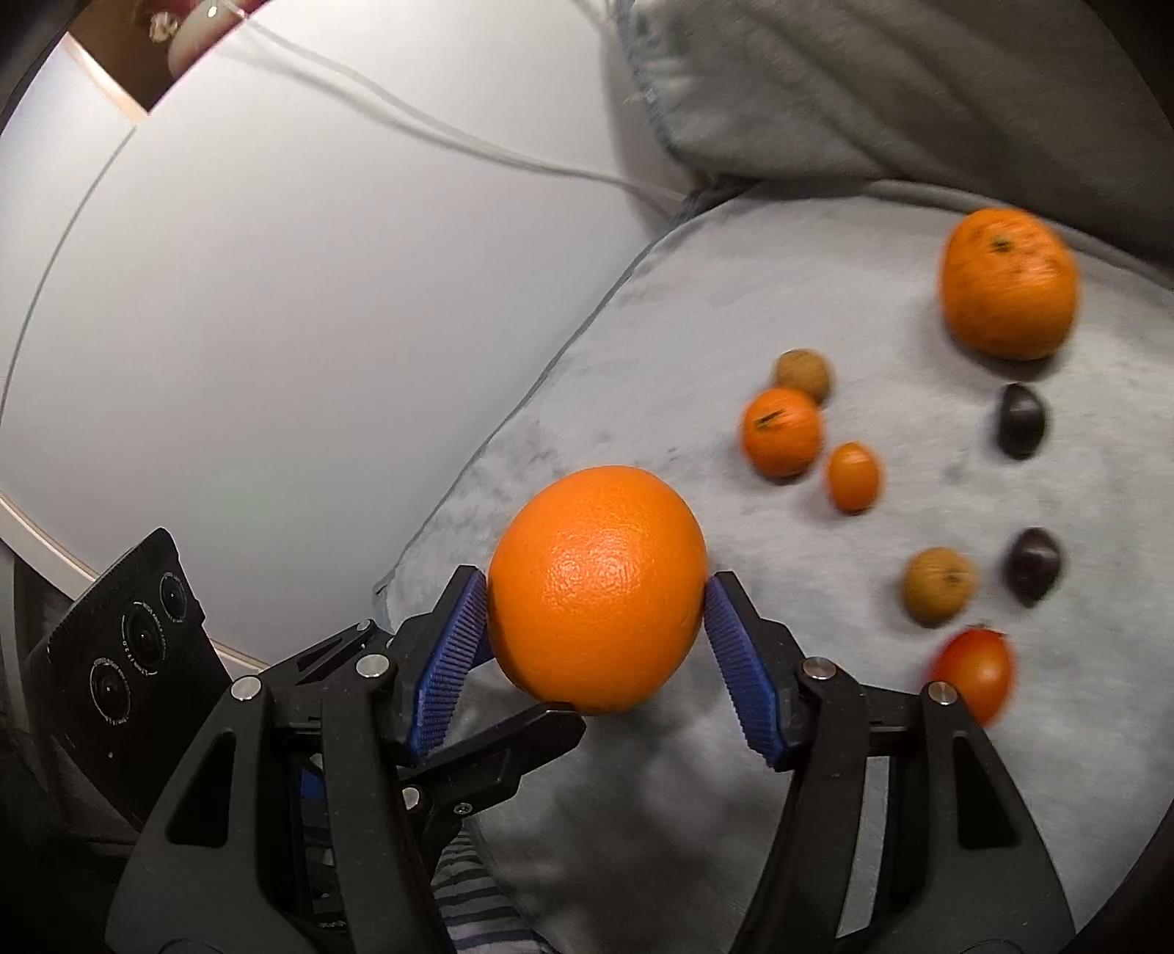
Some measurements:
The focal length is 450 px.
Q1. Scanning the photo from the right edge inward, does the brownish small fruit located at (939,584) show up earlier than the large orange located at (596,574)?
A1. yes

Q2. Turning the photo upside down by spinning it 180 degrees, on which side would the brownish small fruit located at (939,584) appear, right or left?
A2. left

